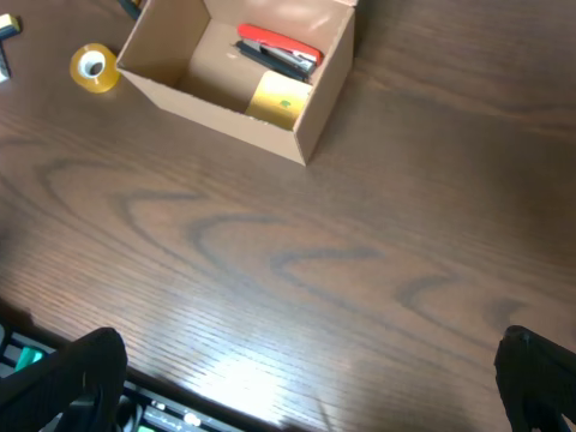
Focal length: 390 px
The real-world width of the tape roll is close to 0.059 m.
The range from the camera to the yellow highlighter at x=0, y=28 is 0.487 m.
